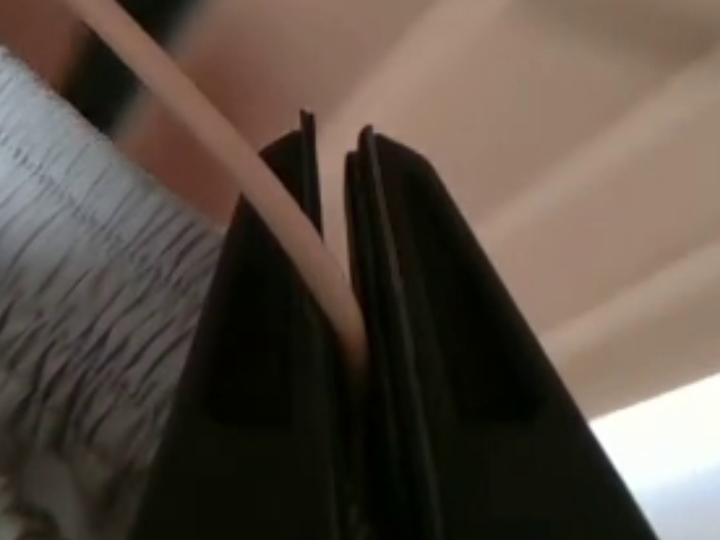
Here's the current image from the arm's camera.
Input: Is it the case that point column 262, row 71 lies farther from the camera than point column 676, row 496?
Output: no
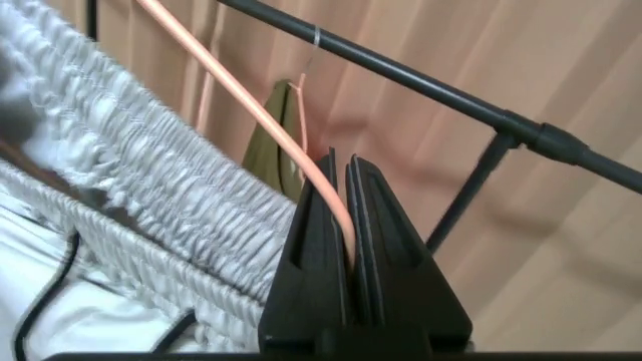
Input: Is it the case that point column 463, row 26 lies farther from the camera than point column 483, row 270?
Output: no
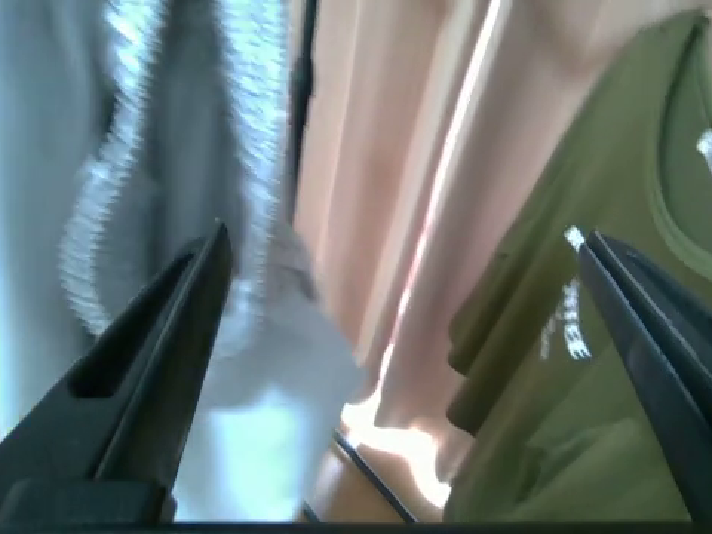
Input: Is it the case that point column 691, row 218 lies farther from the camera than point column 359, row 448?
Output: no
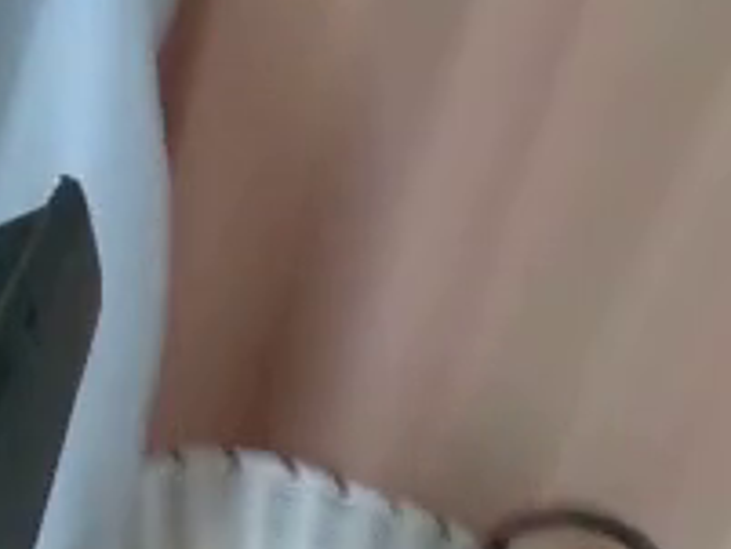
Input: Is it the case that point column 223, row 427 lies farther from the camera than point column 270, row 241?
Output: yes
